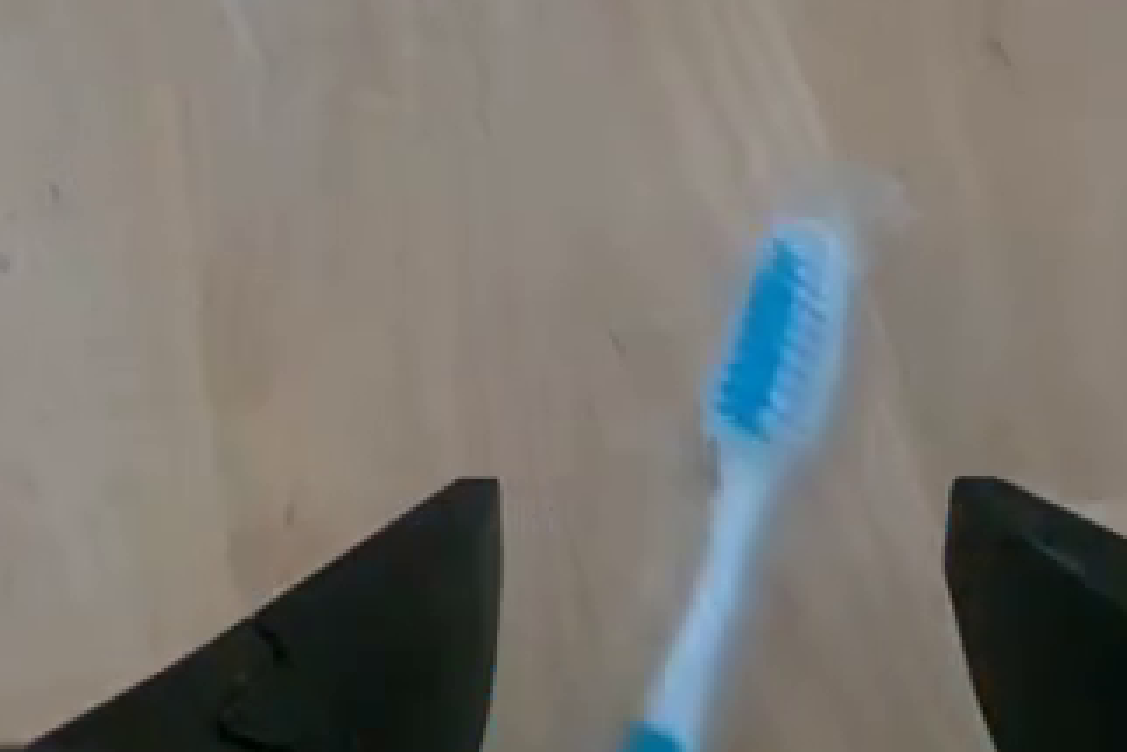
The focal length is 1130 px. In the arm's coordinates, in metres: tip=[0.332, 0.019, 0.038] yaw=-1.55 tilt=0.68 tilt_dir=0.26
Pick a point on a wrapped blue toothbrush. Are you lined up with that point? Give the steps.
Wrapped blue toothbrush: pixel (712, 578)
Spot straight below the gripper: (749, 555)
Gap right in the picture ~ -0.005 m
Gap up in the picture ~ -0.003 m
Picture right, in the arm's axes = (cos(yaw), sin(yaw)) = (cos(-1.55), sin(-1.55)) = (0.021, -1.000)
Picture up, in the arm's axes = (-sin(yaw), cos(yaw)) = (1.000, 0.021)
Move = gap right * picture right + gap up * picture up = -0.005 * (0.021, -1.000) + (-0.003) * (1.000, 0.021) = (-0.003, 0.005) m
Goal = tip + move = (0.332, 0.019) + (-0.003, 0.005) = (0.329, 0.024) m
Distance to move = sqrt((-0.003)**2 + 0.005**2) = 0.006 m
Lined up (within 0.02 m)? 0.006 < 0.02, so yes
